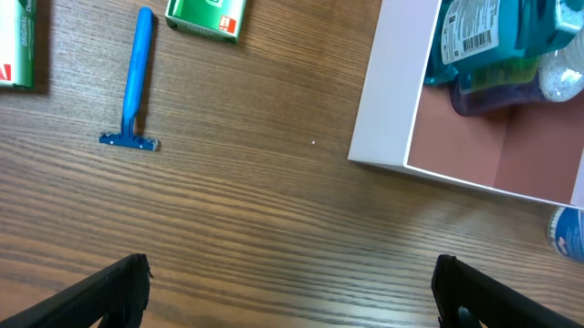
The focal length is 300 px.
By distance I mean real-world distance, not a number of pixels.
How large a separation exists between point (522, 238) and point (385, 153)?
26.3 centimetres

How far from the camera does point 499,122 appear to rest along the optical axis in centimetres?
33.7

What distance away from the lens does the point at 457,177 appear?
12.94 inches

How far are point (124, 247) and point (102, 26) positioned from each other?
18.3cm

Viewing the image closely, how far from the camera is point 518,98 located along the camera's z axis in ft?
0.827

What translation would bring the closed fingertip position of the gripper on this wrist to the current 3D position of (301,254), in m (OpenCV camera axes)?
(0.010, 0.055, 0.195)

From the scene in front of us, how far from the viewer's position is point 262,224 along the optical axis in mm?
279

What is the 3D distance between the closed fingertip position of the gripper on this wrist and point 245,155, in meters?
0.186

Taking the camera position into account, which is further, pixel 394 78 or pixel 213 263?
pixel 213 263

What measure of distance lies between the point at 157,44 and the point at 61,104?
8.9 cm

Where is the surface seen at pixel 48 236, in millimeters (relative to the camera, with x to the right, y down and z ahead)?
(-197, 58, 237)

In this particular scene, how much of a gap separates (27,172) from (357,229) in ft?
0.953

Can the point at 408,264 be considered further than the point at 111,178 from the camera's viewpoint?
Yes

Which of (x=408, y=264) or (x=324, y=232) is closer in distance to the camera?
(x=324, y=232)

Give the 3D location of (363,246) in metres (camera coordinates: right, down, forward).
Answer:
(0.074, 0.085, 0.306)

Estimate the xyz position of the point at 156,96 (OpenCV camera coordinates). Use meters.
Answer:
(-0.115, -0.058, 0.250)

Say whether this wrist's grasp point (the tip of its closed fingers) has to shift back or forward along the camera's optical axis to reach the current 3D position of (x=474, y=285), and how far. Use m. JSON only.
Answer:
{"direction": "back", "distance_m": 0.021}

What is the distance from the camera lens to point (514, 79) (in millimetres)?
232

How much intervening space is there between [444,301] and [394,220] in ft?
0.767

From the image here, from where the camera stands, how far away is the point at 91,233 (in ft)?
0.802

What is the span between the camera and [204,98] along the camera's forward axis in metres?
0.260

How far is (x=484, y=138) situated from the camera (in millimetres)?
334

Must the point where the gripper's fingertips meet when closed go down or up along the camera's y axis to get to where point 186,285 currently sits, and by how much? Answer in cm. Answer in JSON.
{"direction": "down", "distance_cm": 7.6}

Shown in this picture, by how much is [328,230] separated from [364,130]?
0.343 ft

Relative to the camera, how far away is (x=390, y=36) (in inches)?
10.42
